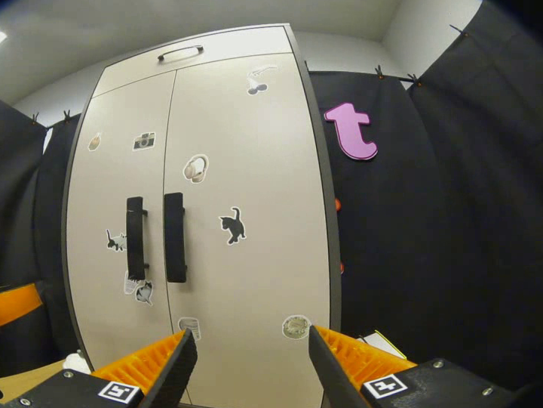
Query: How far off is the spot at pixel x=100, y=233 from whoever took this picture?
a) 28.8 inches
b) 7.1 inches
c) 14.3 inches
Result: c)
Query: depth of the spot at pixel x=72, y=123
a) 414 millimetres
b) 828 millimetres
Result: b)
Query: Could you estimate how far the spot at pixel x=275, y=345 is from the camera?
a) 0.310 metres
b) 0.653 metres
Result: a)
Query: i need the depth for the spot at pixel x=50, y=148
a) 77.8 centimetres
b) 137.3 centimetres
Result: a)
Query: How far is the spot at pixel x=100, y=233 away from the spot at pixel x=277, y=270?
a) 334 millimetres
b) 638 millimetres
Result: a)
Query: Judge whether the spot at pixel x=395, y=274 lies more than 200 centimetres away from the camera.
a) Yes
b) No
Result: b)
